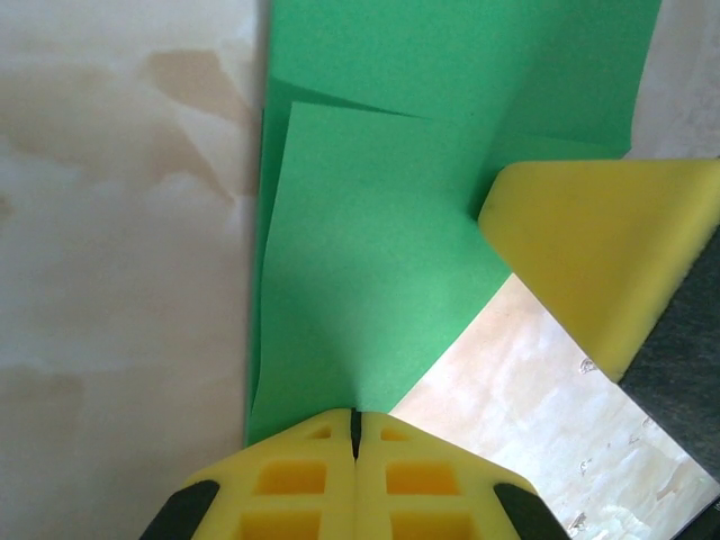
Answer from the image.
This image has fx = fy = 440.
**Question:** how far away is pixel <100, 242> from the camera in this shot
[centimetres] Just the number.
**Answer:** 5.9

**Question:** how far away is pixel <392, 372> from the camera in this shot
[centimetres] Just the number.
**Answer:** 9.5

**Question:** how far away is pixel <275, 433> from the camera in this shot
[centimetres] Just the number.
**Answer:** 8.4

**Question:** how far away is pixel <353, 383> from the camera in this shot
[centimetres] Just the number.
**Answer:** 9.0

**Question:** how far away is pixel <664, 140> from the camera in this shot
[centimetres] Just the number.
**Answer:** 12.3

